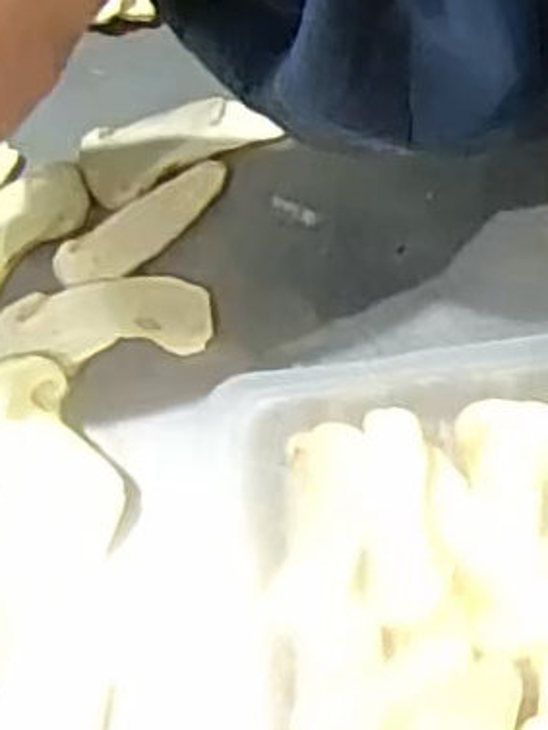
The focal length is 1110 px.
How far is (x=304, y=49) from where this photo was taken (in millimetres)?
238

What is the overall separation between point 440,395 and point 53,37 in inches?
5.65

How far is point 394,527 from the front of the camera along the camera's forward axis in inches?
11.88

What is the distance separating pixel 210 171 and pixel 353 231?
0.052m

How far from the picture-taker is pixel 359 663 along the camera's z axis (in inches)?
11.22

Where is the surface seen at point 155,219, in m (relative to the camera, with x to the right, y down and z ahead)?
(-0.038, -0.047, 0.363)

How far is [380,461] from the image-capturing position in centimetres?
30.8

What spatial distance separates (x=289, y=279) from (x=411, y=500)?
0.279ft

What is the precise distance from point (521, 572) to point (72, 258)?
0.173 metres

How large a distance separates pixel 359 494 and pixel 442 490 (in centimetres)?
2.3

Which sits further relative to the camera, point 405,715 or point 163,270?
point 163,270

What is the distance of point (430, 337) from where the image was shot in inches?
12.96

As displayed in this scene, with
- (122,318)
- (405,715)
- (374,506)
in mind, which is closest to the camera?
(405,715)

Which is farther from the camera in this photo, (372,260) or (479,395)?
(372,260)

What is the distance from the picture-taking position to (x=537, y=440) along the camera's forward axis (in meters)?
0.303

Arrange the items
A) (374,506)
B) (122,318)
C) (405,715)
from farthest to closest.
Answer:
(122,318) → (374,506) → (405,715)

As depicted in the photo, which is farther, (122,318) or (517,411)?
(122,318)

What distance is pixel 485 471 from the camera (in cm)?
30.3

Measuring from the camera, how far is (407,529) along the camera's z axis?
0.986 ft

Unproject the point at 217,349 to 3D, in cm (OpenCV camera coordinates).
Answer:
(-1.7, -0.5, 33.7)

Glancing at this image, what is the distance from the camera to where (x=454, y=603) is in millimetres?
290

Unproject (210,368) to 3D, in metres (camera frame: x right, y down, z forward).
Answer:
(-0.019, 0.001, 0.335)

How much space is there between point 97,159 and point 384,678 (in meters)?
0.196
